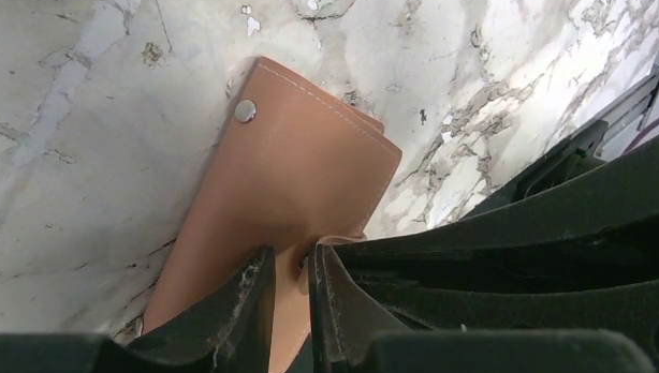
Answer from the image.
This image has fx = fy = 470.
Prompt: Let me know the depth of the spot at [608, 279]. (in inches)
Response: The camera is 4.4 in from the spot at [608, 279].

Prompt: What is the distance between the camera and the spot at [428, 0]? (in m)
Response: 0.184 m, roughly.

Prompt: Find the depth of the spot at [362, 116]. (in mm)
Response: About 173 mm from the camera.

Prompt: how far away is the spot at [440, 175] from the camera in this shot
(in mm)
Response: That's 258 mm.

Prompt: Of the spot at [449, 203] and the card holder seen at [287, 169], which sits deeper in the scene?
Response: The spot at [449, 203].

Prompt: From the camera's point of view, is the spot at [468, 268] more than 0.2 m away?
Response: nope

